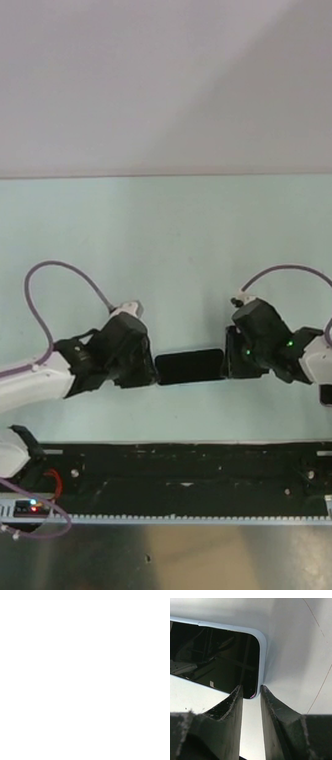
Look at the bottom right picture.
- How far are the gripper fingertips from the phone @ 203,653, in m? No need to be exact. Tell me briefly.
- Around 0.07 m to the phone @ 203,653.
